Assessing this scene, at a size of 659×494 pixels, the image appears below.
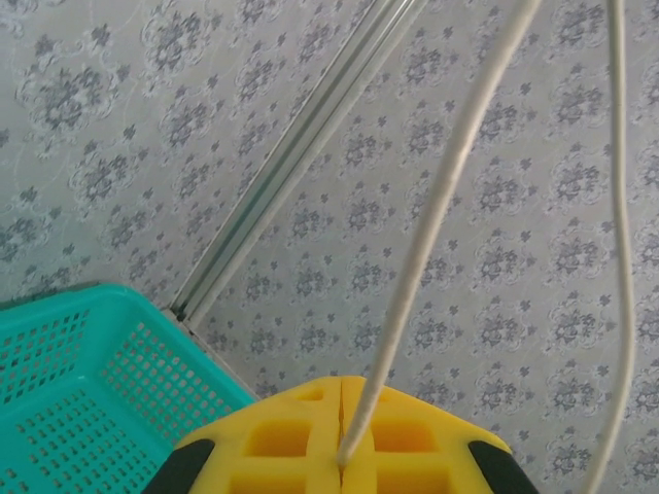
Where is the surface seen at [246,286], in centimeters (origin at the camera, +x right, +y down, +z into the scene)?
(-13.7, 6.1, 63.1)

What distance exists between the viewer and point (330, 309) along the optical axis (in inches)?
23.19

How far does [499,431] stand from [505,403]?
0.040 meters

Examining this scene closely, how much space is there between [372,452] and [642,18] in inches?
21.97

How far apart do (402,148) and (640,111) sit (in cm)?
26.3

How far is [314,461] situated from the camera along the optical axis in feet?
0.191

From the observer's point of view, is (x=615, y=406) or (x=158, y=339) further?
(x=615, y=406)

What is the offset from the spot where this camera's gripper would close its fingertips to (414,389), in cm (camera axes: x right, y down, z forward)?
(11.0, 16.3, 46.9)

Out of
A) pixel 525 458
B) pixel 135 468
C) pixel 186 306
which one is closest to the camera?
pixel 135 468

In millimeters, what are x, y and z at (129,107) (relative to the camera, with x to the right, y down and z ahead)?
(-159, -109, 311)

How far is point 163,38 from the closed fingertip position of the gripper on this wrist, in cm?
30.1

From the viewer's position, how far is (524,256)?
0.494 m

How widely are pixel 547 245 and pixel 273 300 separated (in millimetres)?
384

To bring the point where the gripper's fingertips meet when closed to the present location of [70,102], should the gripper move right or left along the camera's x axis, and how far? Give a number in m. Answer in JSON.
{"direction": "left", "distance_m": 0.180}

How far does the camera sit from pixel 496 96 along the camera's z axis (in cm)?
48.1

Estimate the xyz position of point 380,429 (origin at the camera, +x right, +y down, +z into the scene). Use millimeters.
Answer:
(8, 32, 71)

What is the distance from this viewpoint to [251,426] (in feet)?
0.224

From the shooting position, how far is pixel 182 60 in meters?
0.320

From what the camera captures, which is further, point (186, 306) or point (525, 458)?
point (186, 306)

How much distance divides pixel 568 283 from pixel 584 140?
0.167m

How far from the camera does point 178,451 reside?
0.061m

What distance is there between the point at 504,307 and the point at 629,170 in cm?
20.9

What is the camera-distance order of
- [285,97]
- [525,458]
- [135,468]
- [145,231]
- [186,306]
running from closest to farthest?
1. [135,468]
2. [145,231]
3. [285,97]
4. [525,458]
5. [186,306]

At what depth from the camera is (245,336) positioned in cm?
64.4

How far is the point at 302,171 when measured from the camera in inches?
22.41

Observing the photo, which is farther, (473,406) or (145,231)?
(473,406)

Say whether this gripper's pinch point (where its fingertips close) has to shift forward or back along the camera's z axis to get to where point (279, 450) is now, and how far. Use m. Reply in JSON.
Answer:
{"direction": "back", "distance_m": 0.021}
